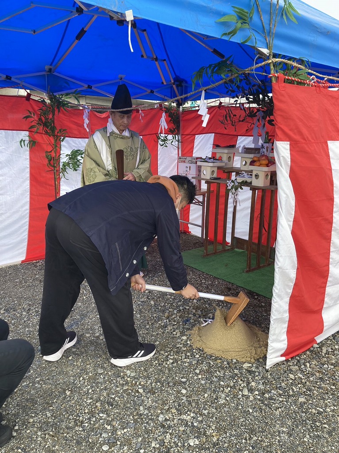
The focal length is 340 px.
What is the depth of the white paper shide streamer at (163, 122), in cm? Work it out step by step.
Opposite edges: (164, 112), (162, 133)
Physical span ≈ 30.5 cm
Apparent span = √((164 − 162)² + (133 − 112)²) = 21 px
Distance = focal length × physical span ÷ apparent span = 340 × 30.5 ÷ 21 = 493.8 cm
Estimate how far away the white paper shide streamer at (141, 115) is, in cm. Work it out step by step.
Opposite edges: (141, 109), (142, 122)
Physical span ≈ 18.9 cm
Apparent span = √((142 − 141)² + (122 − 109)²) = 13 px
Distance = focal length × physical span ÷ apparent span = 340 × 18.9 ÷ 13 = 494.3 cm
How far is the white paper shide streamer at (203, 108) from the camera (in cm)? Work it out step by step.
Opposite edges: (203, 90), (204, 127)
Physical span ≈ 26.2 cm
Apparent span = √((204 − 203)² + (127 − 90)²) = 37 px
Distance = focal length × physical span ÷ apparent span = 340 × 26.2 ÷ 37 = 240.8 cm
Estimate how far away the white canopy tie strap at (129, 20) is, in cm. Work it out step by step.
Opposite edges: (128, 10), (133, 52)
Physical span ≈ 19.1 cm
Apparent span = √((133 − 128)² + (52 − 10)²) = 42 px
Distance = focal length × physical span ÷ apparent span = 340 × 19.1 ÷ 42 = 154.6 cm
